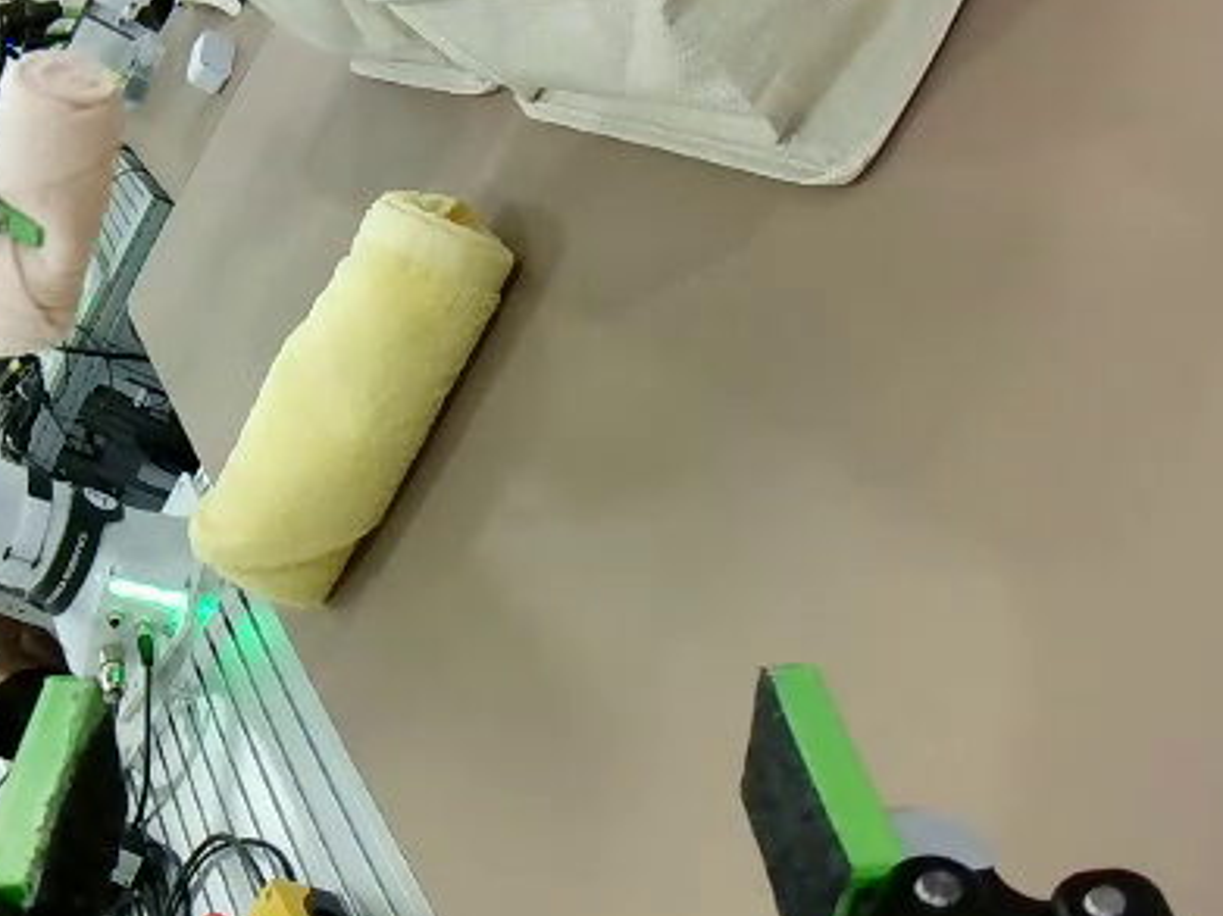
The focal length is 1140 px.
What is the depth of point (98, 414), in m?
2.233
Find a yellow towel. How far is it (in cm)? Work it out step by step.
Pixel: (355, 392)
Edges: (277, 353), (427, 437)
Size in pixels = √((427 − 277)² + (437 − 353)²) = 172 px
True size ≈ 8.7 cm
Distance from the camera = focal length × true size / size in pixels = 1140 × 8.7 / 172 = 57.7 cm
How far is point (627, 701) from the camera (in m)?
0.395
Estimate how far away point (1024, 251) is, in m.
0.328
